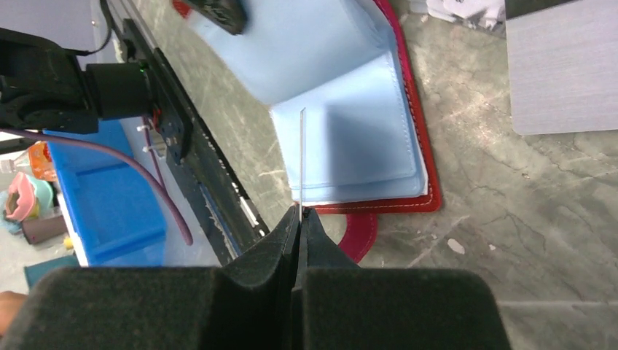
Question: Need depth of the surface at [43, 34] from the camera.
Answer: The camera is 0.531 m from the surface at [43, 34].

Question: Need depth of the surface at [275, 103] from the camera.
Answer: The camera is 0.188 m from the surface at [275, 103].

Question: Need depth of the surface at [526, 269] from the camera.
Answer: The camera is 0.119 m from the surface at [526, 269].

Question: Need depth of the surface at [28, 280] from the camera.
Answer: The camera is 2.021 m from the surface at [28, 280].

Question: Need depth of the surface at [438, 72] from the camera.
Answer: The camera is 0.127 m from the surface at [438, 72].

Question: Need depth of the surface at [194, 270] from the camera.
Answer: The camera is 0.033 m from the surface at [194, 270].

